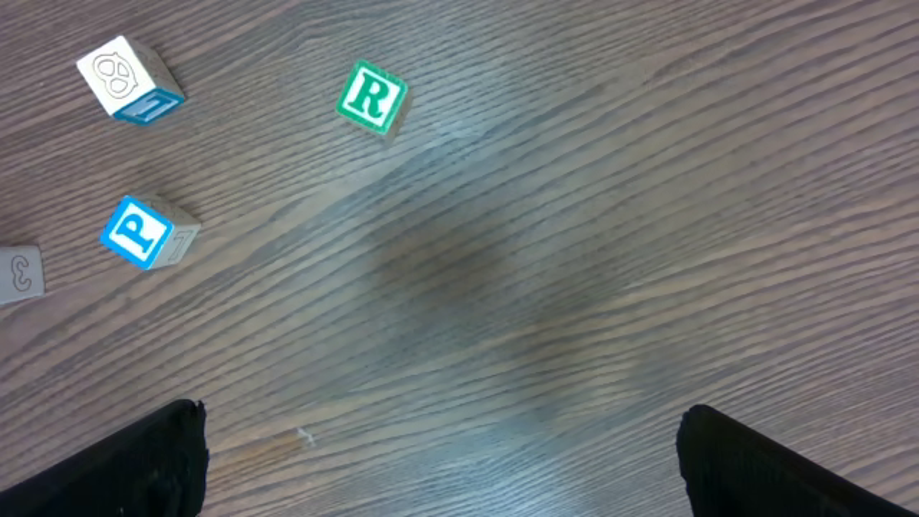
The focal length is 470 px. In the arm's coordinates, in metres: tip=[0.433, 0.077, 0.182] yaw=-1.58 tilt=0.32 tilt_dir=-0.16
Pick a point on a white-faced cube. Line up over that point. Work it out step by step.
White-faced cube: at (122, 69)
Spot straight below the gripper: (441, 279)
Error right in the image ≈ -0.161 m
Error up in the image ≈ 0.111 m
Image right, in the arm's axes = (cos(yaw), sin(yaw)) = (cos(-1.58), sin(-1.58)) = (-0.009, -1.000)
Image up, in the arm's axes = (-sin(yaw), cos(yaw)) = (1.000, -0.009)
Move = error right · image right + error up · image up = -0.161 · (-0.009, -1.000) + 0.111 · (1.000, -0.009) = (0.112, 0.160) m
Target = tip + move = (0.433, 0.077) + (0.112, 0.160) = (0.545, 0.237) m
Length of the move = √(0.112² + 0.160²) = 0.195 m
Lined up before moving (within 0.02 m)? 0.195 ≥ 0.02, so no
